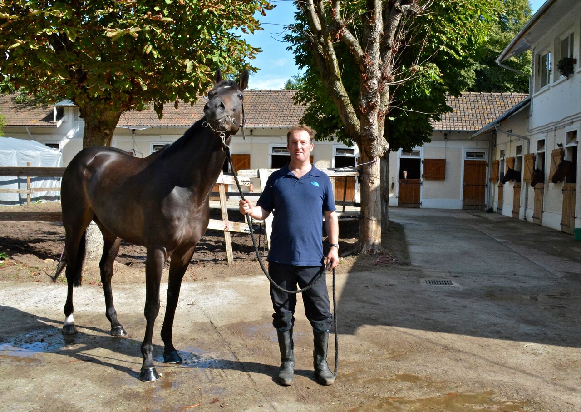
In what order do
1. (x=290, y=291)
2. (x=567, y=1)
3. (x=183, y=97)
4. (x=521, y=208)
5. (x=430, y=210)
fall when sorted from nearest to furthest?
(x=290, y=291) < (x=183, y=97) < (x=567, y=1) < (x=521, y=208) < (x=430, y=210)

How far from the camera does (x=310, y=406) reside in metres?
3.09

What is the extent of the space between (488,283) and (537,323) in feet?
6.30

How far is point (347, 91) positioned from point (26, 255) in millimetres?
8125

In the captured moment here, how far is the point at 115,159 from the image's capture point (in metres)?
4.50

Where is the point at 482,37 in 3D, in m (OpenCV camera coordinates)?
(5.10, -4.45, 13.05)

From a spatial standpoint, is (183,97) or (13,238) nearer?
(183,97)

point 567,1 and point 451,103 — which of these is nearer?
point 567,1

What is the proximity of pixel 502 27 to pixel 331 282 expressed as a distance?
108ft

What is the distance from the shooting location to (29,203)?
60.6 feet

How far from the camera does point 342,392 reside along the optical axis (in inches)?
130

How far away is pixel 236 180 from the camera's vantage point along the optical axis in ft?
11.7

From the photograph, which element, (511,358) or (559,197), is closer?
(511,358)

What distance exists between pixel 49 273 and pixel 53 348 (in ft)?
9.26

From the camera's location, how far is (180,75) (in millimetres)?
6520

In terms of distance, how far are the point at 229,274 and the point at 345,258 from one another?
228 centimetres

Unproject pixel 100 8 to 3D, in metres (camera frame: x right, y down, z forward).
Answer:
(-2.36, -2.46, 6.13)

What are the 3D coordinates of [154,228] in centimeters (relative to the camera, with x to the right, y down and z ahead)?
(-101, 17, 364)

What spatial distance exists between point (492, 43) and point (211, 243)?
27.8 metres

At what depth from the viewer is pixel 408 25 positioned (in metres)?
10.8

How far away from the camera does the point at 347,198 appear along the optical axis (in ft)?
82.2

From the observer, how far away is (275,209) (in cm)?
354

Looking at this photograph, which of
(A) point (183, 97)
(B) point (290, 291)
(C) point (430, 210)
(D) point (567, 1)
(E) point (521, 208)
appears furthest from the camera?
(C) point (430, 210)
